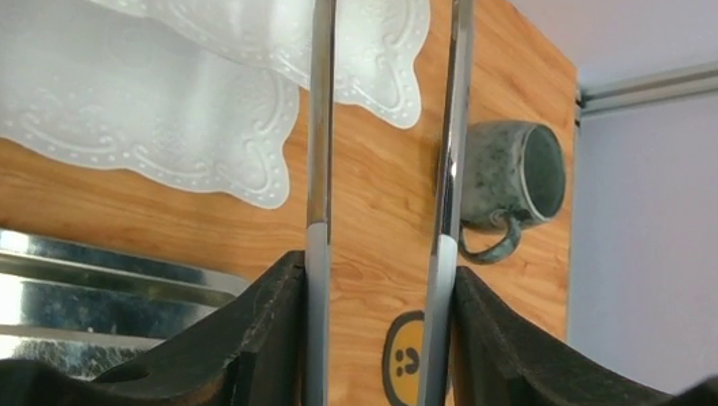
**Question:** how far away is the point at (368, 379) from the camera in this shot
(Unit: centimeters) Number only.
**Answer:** 42.8

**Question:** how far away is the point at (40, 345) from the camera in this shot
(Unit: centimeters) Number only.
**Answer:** 27.5

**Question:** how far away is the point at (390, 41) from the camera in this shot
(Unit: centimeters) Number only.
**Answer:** 24.4

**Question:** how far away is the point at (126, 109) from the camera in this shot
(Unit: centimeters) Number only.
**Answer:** 30.4

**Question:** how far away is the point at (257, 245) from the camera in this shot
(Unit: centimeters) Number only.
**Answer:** 36.8

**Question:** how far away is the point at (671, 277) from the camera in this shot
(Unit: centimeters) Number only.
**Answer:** 68.7

